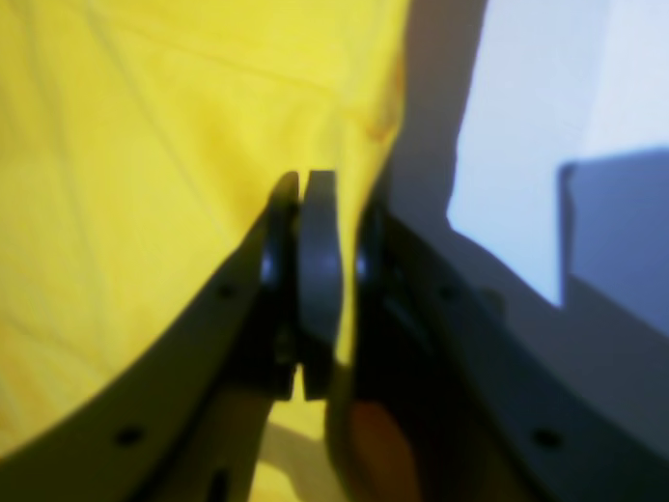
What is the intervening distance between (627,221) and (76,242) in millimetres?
173

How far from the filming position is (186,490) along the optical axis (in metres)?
0.060

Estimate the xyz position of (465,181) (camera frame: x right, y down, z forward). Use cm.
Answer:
(2.7, -1.4, 10.8)

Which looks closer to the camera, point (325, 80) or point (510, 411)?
point (510, 411)

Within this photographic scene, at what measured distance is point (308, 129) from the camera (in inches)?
5.07

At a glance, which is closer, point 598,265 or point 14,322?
point 598,265

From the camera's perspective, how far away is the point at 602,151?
0.306 feet

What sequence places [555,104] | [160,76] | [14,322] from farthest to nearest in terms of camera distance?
[14,322] > [160,76] > [555,104]

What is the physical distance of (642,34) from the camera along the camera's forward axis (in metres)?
0.086

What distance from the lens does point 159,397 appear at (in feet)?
0.207

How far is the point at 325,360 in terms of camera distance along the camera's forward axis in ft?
0.324

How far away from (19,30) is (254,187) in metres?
0.118

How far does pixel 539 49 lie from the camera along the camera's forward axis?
9.5 centimetres

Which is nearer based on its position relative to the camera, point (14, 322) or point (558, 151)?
point (558, 151)

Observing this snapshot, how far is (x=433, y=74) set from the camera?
0.107 metres

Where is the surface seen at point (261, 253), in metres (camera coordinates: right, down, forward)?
(-0.013, 0.000, 0.091)

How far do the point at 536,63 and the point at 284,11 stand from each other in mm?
62

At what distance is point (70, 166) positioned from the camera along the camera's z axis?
0.184 metres

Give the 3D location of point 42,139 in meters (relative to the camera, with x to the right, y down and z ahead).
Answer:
(-0.104, -0.040, 0.190)

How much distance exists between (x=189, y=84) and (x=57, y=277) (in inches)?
3.86

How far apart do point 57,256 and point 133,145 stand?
6.0 centimetres

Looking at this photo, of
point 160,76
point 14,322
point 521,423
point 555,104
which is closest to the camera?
point 521,423

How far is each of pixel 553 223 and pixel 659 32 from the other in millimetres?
36
